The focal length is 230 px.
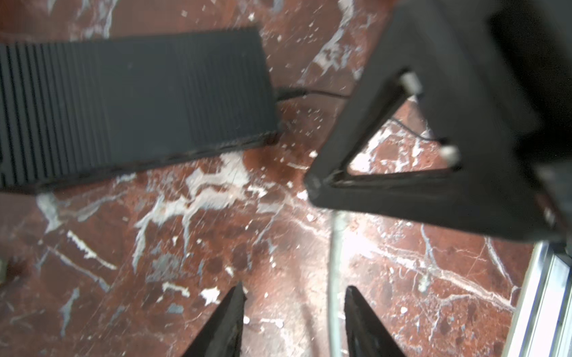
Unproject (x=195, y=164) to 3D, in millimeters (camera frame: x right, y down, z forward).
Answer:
(-59, -9, 150)

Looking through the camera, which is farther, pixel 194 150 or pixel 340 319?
pixel 340 319

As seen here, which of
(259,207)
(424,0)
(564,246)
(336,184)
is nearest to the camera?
(424,0)

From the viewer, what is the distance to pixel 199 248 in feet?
0.477

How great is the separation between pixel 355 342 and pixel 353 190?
0.050 meters

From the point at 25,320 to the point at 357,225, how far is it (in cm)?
19.7

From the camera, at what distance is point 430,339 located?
17.0cm

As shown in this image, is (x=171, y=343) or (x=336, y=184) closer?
(x=336, y=184)

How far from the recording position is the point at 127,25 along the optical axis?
0.496 feet

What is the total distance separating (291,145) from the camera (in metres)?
0.165

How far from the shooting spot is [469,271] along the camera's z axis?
0.601ft

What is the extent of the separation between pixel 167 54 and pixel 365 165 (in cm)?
14.7

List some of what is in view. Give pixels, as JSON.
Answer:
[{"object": "grey cable", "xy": [335, 266]}]

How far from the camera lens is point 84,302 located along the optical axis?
13.1 cm

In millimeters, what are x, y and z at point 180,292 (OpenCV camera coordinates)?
(-62, 64, 141)

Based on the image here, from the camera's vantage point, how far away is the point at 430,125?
60 mm

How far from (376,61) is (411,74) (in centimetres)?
1.1

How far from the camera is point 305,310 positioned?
0.506 ft
